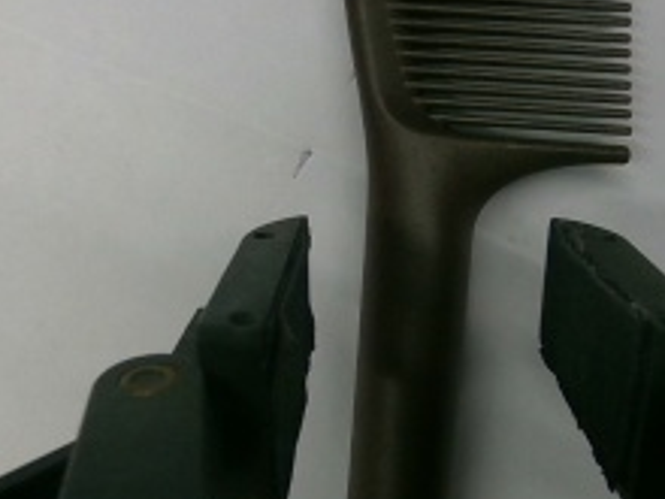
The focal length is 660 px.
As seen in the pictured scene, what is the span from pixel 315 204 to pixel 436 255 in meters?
0.026

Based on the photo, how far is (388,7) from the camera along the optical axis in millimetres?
110

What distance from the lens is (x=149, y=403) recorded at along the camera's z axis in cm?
6.5

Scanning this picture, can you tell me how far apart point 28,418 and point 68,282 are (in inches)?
1.19

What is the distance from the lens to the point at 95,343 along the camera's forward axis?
13.5 centimetres

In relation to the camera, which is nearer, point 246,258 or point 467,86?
point 246,258

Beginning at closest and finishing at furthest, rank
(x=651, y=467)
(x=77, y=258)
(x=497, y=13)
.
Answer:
(x=651, y=467)
(x=497, y=13)
(x=77, y=258)

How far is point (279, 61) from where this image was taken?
0.121 meters

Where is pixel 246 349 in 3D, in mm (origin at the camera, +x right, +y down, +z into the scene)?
(-9, 10, 70)

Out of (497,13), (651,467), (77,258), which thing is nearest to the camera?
(651,467)

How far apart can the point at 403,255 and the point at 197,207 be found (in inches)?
1.64

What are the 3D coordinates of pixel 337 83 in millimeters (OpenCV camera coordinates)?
(1, -31, 120)

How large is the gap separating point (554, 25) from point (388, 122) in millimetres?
33

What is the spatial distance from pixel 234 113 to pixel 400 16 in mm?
36

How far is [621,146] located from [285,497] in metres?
0.079

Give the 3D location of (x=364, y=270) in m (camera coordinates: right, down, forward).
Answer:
(0.006, 0.004, 0.120)

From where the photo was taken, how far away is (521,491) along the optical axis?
0.126m

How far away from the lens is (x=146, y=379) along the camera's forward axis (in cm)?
6.9

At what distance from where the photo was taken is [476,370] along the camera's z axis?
0.124m

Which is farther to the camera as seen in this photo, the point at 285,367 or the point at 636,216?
the point at 636,216

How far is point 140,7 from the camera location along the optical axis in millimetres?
124

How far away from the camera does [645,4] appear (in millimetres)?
111

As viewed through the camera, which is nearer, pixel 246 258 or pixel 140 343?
pixel 246 258
